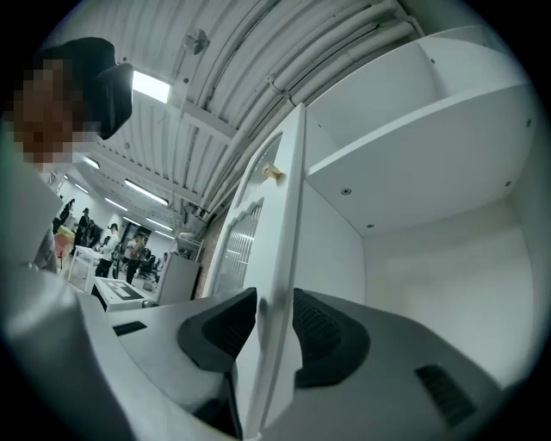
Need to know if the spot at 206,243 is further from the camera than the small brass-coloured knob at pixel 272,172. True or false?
true
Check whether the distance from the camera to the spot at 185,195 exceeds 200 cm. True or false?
true
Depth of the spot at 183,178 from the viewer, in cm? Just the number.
222
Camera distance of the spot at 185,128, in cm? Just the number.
129
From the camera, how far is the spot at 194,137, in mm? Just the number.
1416
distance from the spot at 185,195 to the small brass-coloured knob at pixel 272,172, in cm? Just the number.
314
